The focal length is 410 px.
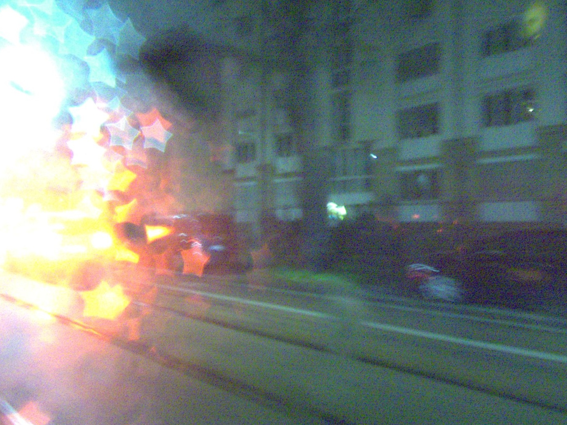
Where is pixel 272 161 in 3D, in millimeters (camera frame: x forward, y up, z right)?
(25587, 3107, -715)

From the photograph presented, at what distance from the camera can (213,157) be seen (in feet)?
124

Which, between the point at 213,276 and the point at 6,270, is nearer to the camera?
the point at 213,276

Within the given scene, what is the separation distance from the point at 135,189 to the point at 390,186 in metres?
24.7

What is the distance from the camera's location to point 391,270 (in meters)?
11.3

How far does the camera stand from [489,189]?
17.4 metres

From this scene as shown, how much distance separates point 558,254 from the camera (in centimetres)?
679

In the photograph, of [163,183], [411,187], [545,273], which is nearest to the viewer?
[545,273]

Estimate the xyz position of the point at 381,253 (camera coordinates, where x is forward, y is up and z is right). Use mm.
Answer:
(14084, -1370, 3354)

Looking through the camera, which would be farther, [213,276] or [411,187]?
[411,187]

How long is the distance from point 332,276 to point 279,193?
1570 cm

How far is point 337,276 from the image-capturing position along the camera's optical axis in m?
9.88

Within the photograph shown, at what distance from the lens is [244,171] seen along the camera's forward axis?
27.5 metres

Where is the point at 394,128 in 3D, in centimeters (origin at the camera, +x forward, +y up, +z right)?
(2019, 403, 546)

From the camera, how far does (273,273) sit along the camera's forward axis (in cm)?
1088

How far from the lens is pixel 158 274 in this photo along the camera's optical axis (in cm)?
1270

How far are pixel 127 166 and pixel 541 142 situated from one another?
32899 mm

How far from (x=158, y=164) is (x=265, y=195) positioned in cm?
1291

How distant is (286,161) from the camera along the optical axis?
25.1 m

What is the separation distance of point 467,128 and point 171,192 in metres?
23.9

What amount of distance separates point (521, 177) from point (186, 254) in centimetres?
1350

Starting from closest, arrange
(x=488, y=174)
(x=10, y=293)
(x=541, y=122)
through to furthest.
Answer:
(x=10, y=293)
(x=541, y=122)
(x=488, y=174)
